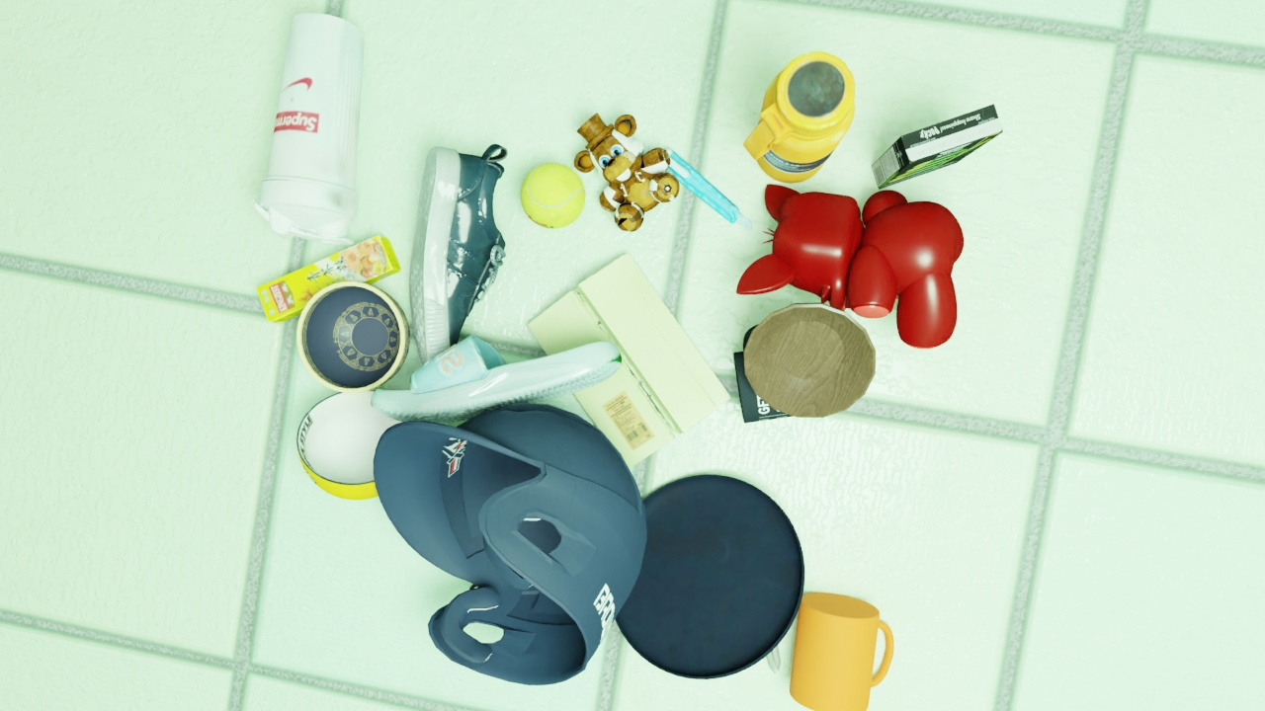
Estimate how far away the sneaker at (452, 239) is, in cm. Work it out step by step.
Edge pixels: (440, 147), (437, 355)
Physical size parallel to the image plane ≈ 21.1 cm
Size in pixels = √((440 - 437)² + (355 - 147)²) = 208 px
Focal length ≈ 910 px
Depth = focal length × physical size / size in pixels = 910 × 21.1 / 208 = 92.3 cm
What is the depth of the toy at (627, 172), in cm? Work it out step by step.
Edge pixels: (594, 113), (667, 202)
Physical size parallel to the image plane ≈ 11.4 cm
Size in pixels = √((667 - 594)² + (202 - 113)²) = 115 px
Depth = focal length × physical size / size in pixels = 910 × 11.4 / 115 = 90.2 cm
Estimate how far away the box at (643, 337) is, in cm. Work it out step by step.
Edge pixels: (574, 287), (680, 434)
Physical size parallel to the image plane ≈ 18.5 cm
Size in pixels = √((680 - 574)² + (434 - 287)²) = 181 px
Depth = focal length × physical size / size in pixels = 910 × 18.5 / 181 = 93.0 cm
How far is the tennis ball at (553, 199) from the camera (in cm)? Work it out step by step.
Edge pixels: (553, 163), (553, 228)
Physical size parallel to the image plane ≈ 6.6 cm
Size in pixels = 228 - 163 = 65 px
Depth = focal length × physical size / size in pixels = 910 × 6.6 / 65 = 92.4 cm
